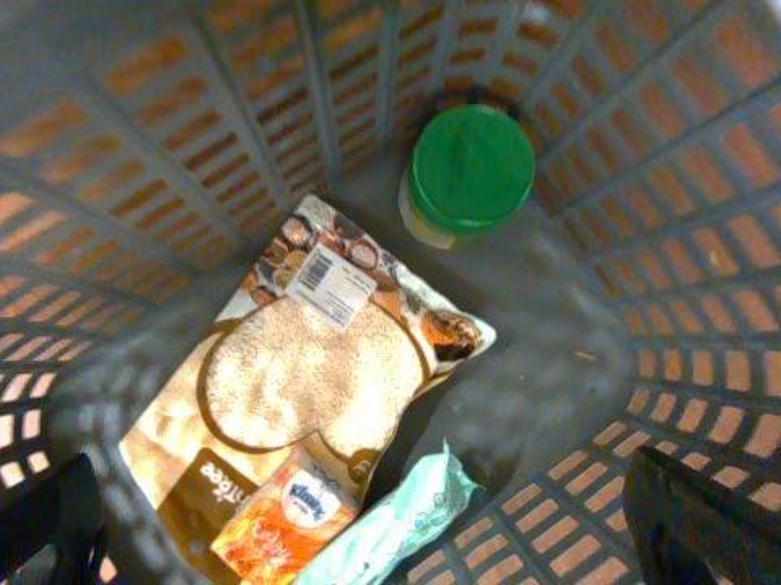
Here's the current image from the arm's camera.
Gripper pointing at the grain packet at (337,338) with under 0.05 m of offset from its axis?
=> No
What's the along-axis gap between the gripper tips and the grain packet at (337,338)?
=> Around 22.2 cm
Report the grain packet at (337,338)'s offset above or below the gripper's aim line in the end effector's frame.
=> Down: 10.4 cm
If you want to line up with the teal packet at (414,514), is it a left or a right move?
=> Right
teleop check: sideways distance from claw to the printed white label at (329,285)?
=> Left: 2.3 cm
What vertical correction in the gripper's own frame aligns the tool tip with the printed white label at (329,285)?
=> Down: 7.5 cm
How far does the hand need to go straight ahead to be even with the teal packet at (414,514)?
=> Around 13.6 cm
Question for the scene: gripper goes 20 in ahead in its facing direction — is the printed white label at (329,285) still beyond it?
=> No
